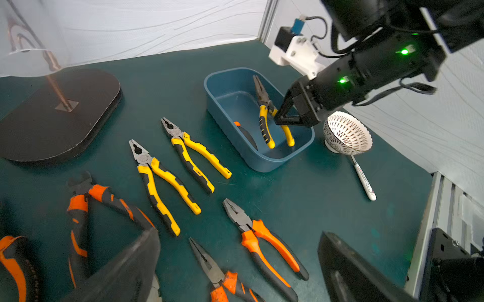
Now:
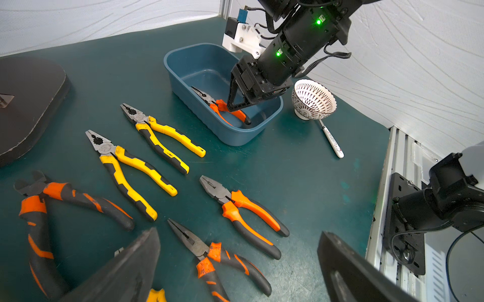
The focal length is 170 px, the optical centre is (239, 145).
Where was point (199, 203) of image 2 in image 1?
[220, 226]
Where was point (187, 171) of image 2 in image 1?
[212, 191]
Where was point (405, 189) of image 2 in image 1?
[449, 250]
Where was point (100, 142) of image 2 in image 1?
[140, 152]
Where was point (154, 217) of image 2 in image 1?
[177, 233]
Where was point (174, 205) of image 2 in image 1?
[196, 225]
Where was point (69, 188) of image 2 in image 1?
[109, 192]
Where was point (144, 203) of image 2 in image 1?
[170, 218]
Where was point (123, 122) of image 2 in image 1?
[161, 135]
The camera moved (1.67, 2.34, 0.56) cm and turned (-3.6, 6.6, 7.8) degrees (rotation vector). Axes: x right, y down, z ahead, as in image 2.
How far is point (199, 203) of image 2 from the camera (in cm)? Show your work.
Match in image 1: (220, 226)
Lens distortion: small, but non-square pixels can throw off triangulation
Depth by eye ≈ 26.6 cm
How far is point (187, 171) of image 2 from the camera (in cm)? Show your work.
Match in image 1: (212, 191)
Lens distortion: small
Corrected for the turn = (212, 191) rotated by (3.6, -6.6, -7.8) degrees = (198, 185)
Disparity in y = 185 − 171 = 14 px
Pixels from centre = 185 − 145 = 40 px
Depth = (focal length × move down − pixels from centre × move ahead) / disparity = (170 × 2.34 − 40 × 0.56) / 14 = (397.8 − 22.4) / 14 = 375.4 / 14 = 26.8 cm
